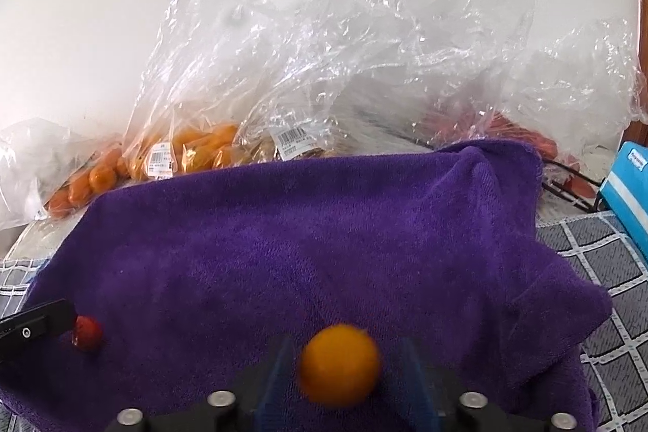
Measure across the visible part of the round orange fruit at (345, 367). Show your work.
Actual size: about 3.1 cm
Edges: (300, 355), (378, 377)
Size in the image = sqrt((378 - 300)^2 + (377 - 355)^2) = 81 px
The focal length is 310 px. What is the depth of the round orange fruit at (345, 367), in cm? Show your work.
Depth = focal length * actual size / size in the image = 310 * 3.1 / 81 = 11.9 cm
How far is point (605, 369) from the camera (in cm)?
11.8
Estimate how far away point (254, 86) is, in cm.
26.7
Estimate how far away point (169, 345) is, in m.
0.152
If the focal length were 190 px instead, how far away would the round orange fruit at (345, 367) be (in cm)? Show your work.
Depth = focal length * actual size / size in the image = 190 * 3.1 / 81 = 7.3 cm
